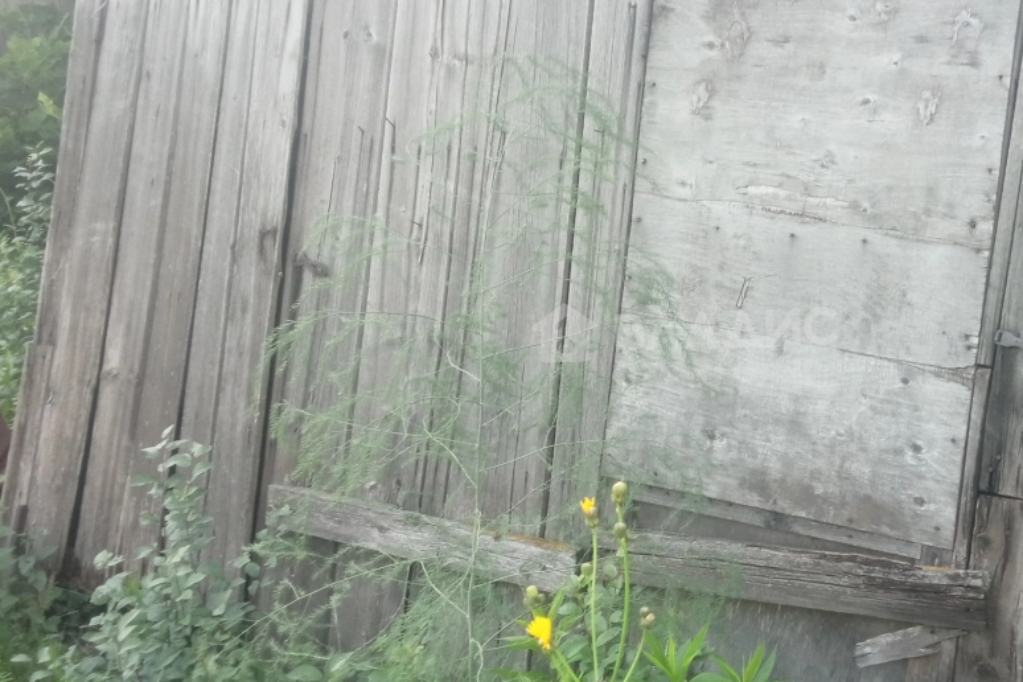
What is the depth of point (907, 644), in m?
2.419
